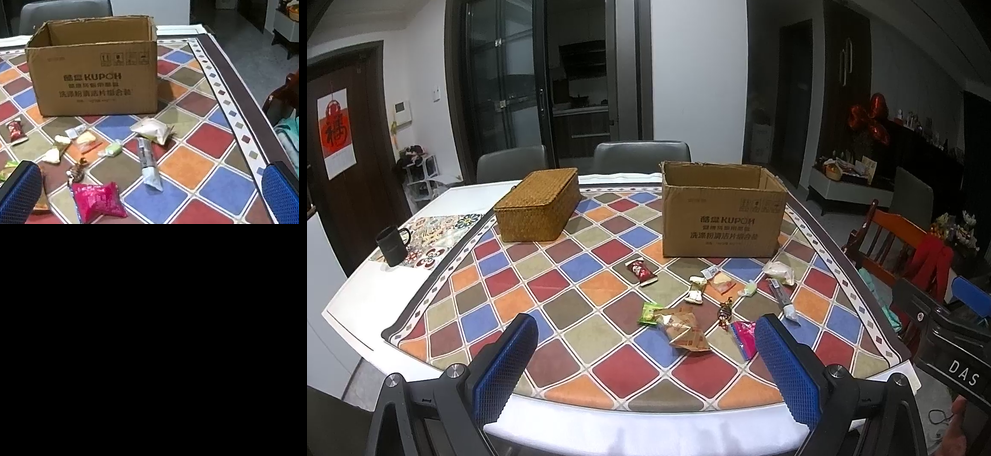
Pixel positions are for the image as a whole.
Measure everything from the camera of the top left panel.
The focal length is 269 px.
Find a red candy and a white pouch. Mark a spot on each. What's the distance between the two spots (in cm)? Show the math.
Red candy: pixel (16, 132), depth ~ 43.7 cm
White pouch: pixel (153, 130), depth ~ 43.3 cm
Gap across the image ~ 24.8 cm
Depth gap = 43.7 - 43.3 = 0.4 cm
Straight-line distance = sqrt(gap across the image**2 + depth gap**2) = sqrt(24.8**2 + 0.4**2) = 24.8 cm
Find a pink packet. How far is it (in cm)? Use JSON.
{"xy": [100, 201], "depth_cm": 31.0}
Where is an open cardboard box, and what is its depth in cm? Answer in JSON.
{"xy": [96, 70], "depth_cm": 45.0}
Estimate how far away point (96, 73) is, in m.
0.45
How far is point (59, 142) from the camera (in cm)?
43.2
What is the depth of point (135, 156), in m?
0.42
